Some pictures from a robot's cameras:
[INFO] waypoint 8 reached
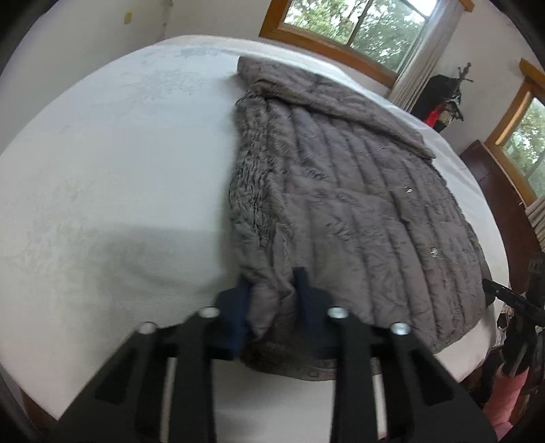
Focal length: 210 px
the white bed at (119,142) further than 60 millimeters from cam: yes
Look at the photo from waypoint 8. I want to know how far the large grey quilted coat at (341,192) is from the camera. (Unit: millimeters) 181 millimeters
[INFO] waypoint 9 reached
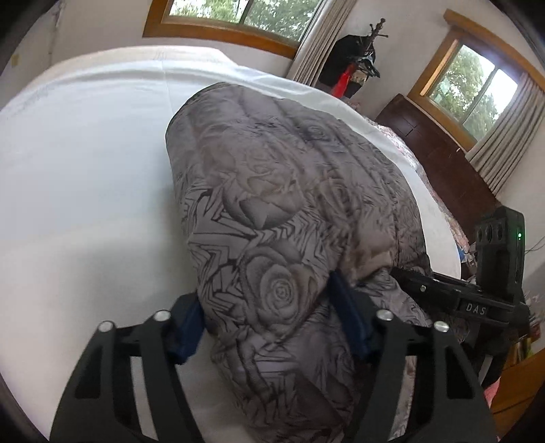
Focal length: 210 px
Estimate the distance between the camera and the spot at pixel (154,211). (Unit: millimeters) 154 millimeters
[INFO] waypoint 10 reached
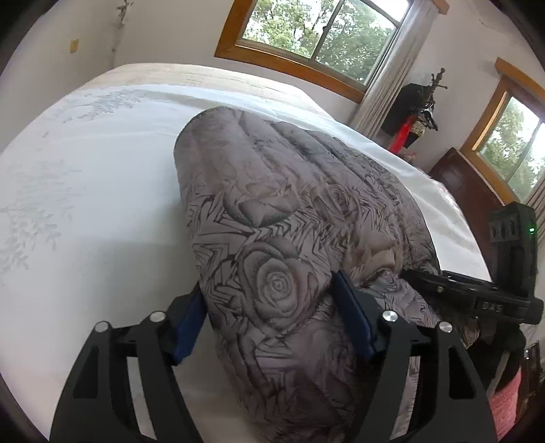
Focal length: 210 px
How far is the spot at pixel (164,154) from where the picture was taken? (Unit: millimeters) 219 millimeters
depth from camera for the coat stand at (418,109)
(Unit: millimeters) 1512 millimeters
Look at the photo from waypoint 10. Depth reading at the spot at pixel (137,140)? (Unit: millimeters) 221 millimeters
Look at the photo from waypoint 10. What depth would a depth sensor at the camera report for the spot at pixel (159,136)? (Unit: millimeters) 245 millimeters
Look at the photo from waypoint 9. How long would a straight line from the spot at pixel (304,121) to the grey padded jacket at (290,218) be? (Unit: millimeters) 105 millimeters
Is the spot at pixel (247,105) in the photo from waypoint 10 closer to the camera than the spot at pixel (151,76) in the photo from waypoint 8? no
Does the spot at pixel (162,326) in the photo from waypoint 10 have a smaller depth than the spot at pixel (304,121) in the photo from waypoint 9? yes
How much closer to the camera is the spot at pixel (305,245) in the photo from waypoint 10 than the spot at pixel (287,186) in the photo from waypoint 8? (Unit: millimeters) 66 millimeters
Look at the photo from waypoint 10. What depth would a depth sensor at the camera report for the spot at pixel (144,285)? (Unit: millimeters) 117 millimeters
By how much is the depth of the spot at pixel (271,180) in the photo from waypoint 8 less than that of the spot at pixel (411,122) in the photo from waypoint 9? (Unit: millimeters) 1567 millimeters
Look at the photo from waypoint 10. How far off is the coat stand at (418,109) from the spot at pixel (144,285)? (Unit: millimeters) 2442 millimeters
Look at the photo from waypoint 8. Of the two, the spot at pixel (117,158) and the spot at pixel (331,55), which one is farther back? the spot at pixel (331,55)
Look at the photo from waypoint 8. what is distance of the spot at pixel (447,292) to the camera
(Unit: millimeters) 146 millimeters
